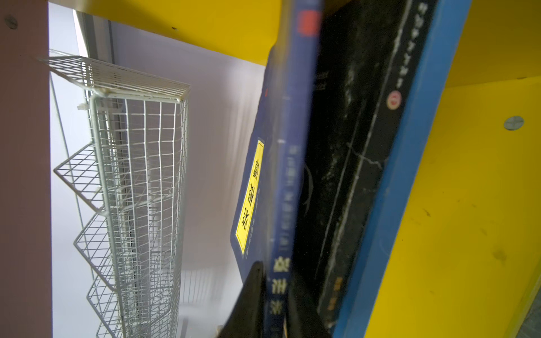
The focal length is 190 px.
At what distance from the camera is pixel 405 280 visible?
0.644 feet

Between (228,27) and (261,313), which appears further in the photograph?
(228,27)

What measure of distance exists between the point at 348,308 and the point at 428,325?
0.504 feet

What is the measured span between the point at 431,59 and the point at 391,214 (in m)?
0.057

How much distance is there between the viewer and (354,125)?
81mm

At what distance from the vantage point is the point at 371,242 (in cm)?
8.3

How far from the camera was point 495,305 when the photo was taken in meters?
0.135

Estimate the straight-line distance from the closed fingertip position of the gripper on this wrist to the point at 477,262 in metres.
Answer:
0.168

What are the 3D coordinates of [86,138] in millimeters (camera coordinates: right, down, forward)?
(-277, -34, 282)

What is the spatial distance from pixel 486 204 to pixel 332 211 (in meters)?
0.149

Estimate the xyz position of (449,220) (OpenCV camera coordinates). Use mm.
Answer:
(155, 48, 167)

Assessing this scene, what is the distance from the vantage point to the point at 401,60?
68 mm

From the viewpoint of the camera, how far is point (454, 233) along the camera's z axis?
16.2 cm

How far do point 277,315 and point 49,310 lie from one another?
352 millimetres

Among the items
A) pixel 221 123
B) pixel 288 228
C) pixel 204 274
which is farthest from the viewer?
pixel 204 274

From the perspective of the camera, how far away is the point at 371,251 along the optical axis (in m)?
0.083

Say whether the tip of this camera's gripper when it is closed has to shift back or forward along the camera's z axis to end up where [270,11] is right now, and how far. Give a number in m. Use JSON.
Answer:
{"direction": "forward", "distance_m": 0.031}

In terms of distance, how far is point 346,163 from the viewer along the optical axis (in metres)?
0.082

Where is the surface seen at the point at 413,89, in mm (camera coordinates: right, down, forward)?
(52, -25, 71)

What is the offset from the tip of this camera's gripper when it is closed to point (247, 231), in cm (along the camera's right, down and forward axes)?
(-1.9, -0.1, 5.3)

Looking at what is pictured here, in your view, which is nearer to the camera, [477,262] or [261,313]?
[261,313]

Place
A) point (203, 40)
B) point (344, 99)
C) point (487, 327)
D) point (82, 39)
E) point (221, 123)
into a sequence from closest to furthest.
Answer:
1. point (344, 99)
2. point (487, 327)
3. point (203, 40)
4. point (82, 39)
5. point (221, 123)

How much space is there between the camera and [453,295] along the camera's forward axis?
158mm

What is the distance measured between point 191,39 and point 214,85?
11.3 centimetres

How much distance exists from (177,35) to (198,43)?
2.1 centimetres

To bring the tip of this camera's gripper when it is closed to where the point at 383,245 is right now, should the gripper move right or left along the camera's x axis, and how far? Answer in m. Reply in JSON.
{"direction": "right", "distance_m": 0.050}

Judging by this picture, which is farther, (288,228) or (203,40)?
(203,40)
